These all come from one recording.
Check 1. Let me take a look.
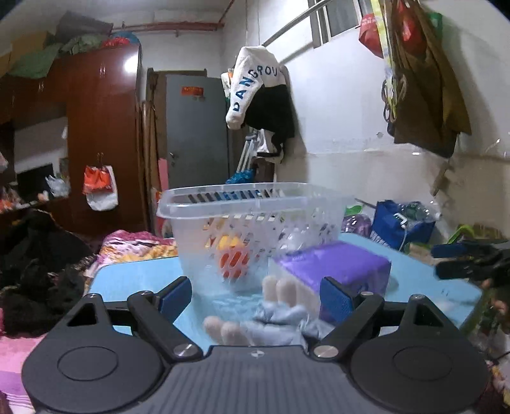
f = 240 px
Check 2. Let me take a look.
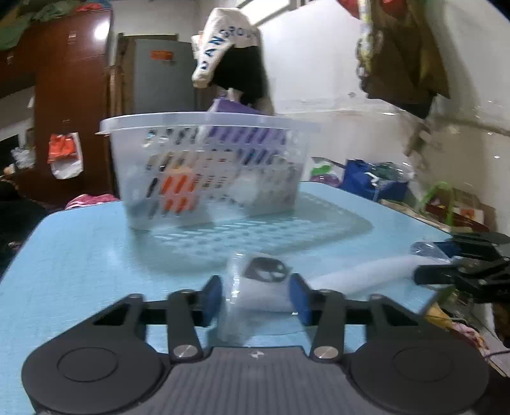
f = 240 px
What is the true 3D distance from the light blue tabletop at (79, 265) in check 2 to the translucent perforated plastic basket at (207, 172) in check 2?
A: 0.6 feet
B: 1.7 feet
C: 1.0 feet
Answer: A
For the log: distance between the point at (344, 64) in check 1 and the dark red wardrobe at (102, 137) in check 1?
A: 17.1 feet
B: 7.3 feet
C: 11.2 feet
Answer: B
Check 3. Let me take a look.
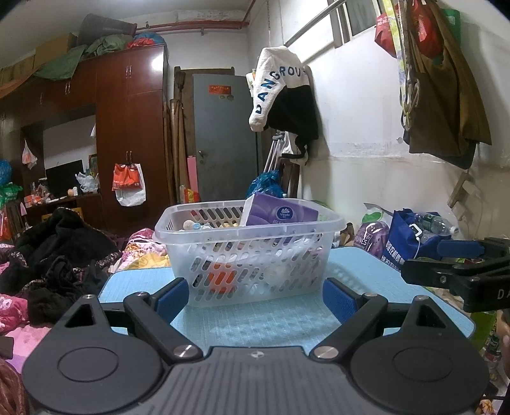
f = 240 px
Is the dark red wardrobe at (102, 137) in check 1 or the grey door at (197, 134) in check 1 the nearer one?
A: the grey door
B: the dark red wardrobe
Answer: B
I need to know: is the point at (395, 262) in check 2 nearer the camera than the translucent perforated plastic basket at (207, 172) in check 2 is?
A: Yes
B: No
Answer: A
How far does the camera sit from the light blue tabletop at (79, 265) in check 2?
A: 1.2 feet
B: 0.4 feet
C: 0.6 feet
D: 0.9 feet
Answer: C
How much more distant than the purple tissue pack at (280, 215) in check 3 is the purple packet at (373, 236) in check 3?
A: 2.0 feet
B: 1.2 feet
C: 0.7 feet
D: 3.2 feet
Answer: A
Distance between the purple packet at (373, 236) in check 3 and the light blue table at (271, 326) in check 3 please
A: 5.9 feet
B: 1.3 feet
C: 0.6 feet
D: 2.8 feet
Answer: D
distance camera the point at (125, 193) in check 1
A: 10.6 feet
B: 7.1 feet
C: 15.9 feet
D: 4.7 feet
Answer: B
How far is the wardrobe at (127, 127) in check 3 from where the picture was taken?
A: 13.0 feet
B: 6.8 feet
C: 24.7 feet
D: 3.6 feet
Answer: B
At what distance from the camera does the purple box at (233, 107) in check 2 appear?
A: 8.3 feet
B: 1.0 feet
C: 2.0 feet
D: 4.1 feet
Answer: B
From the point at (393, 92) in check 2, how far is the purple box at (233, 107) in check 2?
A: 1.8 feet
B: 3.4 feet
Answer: A
